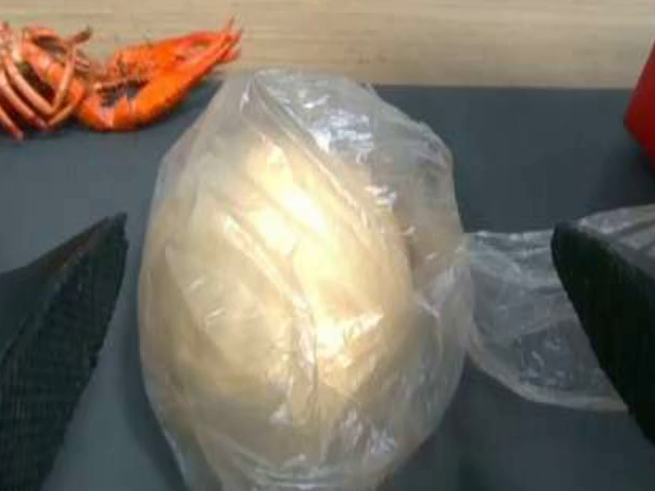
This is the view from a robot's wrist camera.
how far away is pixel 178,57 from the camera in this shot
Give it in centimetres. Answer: 24 centimetres.
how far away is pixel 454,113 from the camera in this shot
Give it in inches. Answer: 10 inches.
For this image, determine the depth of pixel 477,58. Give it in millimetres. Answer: 291 millimetres.
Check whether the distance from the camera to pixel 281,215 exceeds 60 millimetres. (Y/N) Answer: Y.
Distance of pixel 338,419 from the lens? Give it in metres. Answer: 0.11 metres.
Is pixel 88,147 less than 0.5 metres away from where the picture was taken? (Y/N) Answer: Y.
